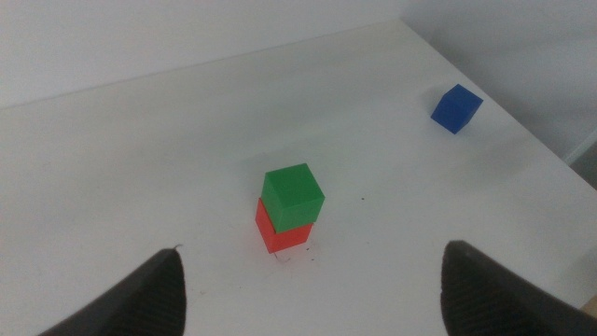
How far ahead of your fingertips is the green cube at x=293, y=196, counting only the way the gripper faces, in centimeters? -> Approximately 30.7 centimeters.
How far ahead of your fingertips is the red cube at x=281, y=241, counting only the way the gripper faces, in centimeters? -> Approximately 33.4 centimeters.
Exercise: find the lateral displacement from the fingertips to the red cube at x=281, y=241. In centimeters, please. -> 2.4 centimeters left to line up with the red cube at x=281, y=241.
